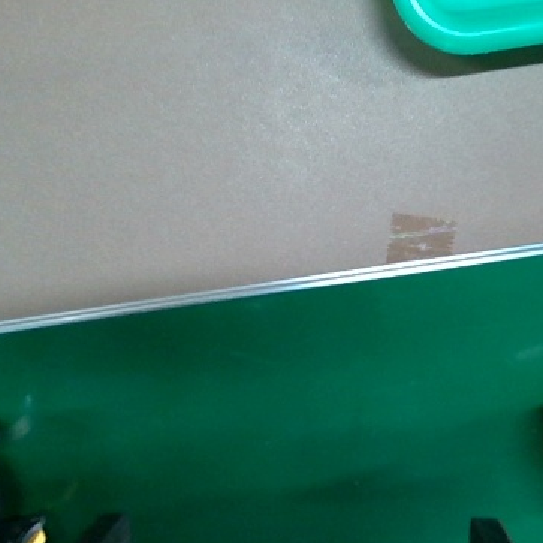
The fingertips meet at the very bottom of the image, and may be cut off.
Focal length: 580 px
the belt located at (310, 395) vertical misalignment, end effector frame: Up by 1.2 inches
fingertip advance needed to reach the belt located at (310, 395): 1.4 inches
